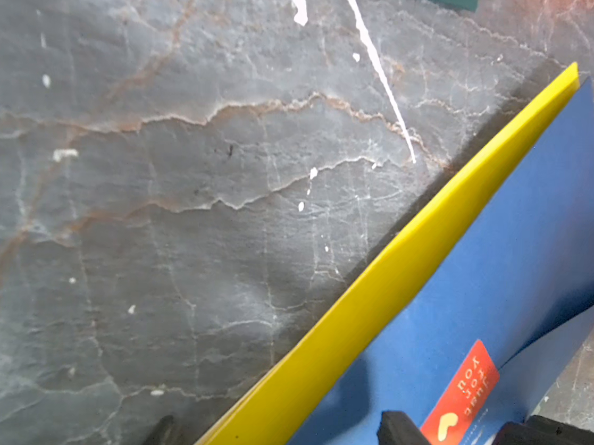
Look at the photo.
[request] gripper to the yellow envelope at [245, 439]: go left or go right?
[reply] left
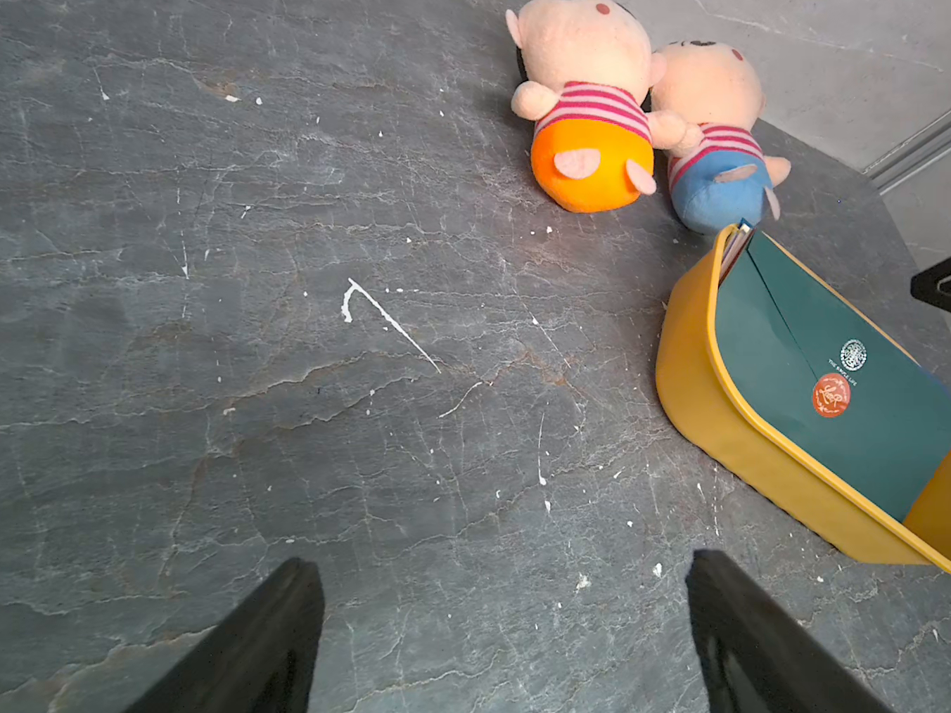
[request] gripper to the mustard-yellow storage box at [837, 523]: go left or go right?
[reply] right
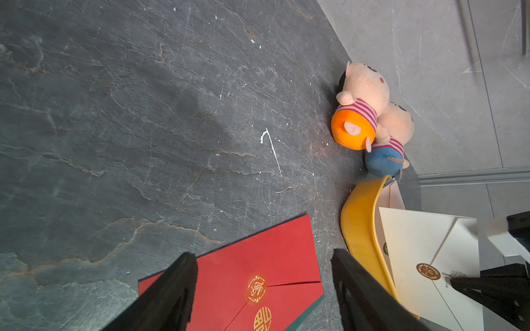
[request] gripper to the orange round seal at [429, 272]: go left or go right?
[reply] right
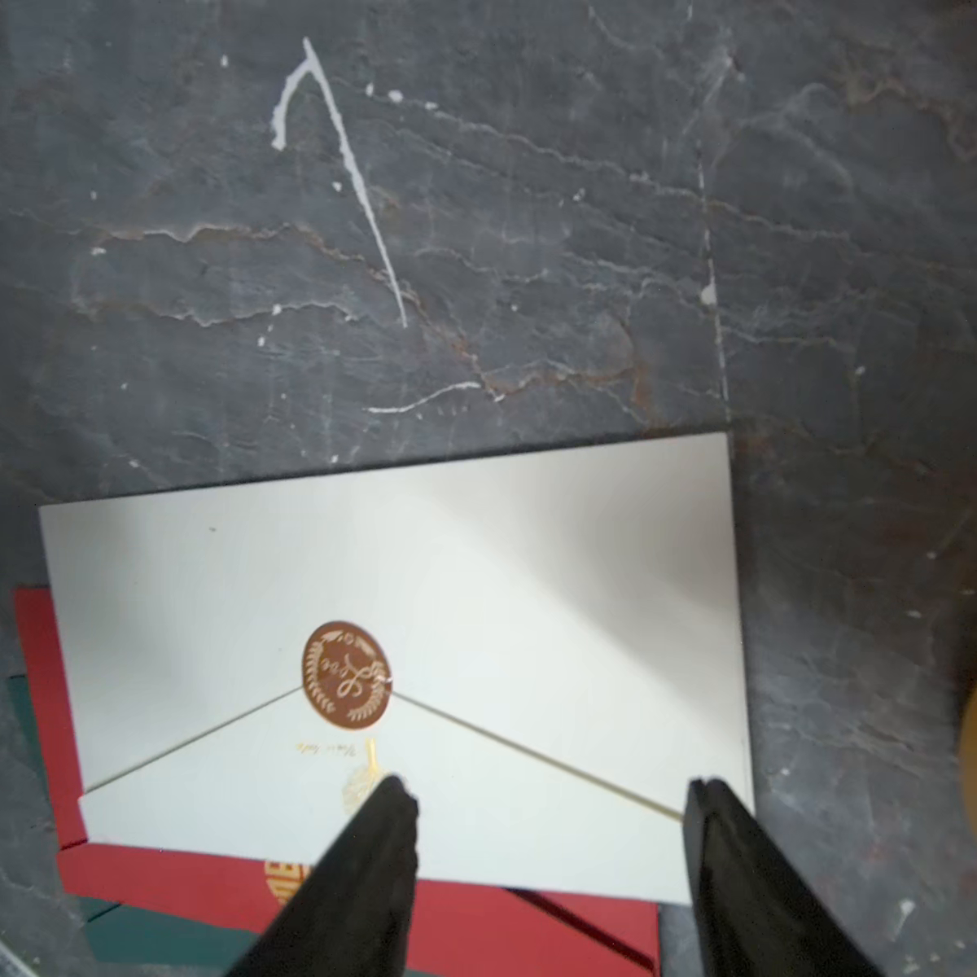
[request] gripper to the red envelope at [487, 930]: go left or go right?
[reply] left
